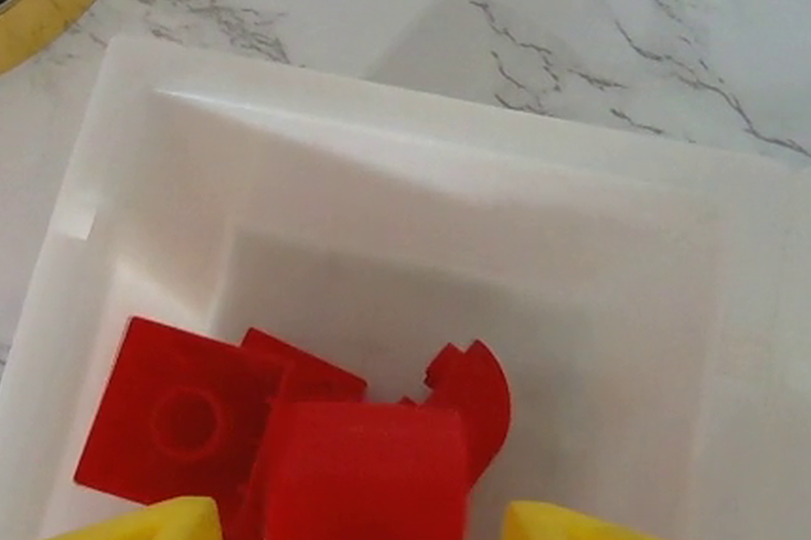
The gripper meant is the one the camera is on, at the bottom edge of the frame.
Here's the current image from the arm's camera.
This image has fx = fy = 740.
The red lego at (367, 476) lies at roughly 12.2 cm from the camera.
